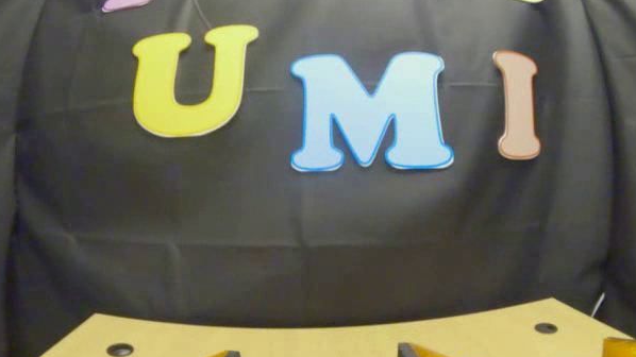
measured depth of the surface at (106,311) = 78.6 centimeters
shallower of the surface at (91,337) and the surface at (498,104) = the surface at (91,337)
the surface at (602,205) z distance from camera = 81.9 centimeters
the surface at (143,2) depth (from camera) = 79.0 centimeters
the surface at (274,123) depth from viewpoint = 83.1 centimeters
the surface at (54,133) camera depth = 75.0 centimeters
